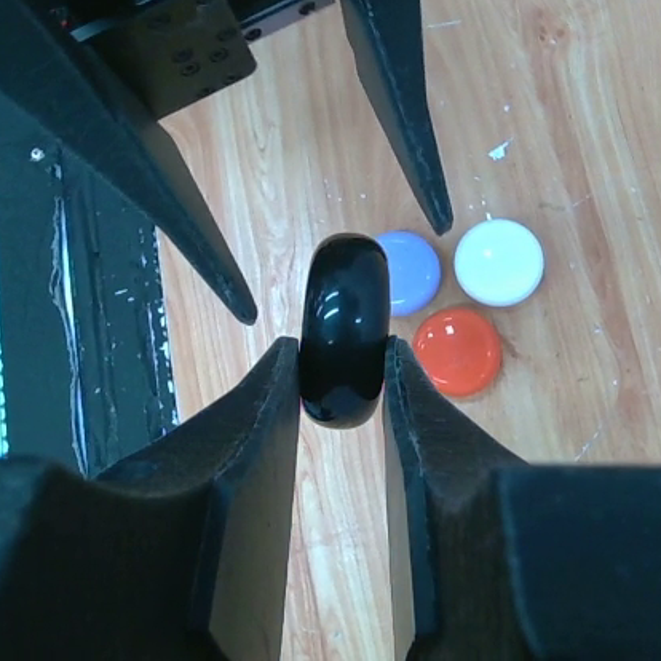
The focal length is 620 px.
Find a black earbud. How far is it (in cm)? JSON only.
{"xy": [345, 329], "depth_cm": 13.6}
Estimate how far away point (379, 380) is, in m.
0.140
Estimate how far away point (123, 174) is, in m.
0.156
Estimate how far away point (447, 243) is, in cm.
37.1
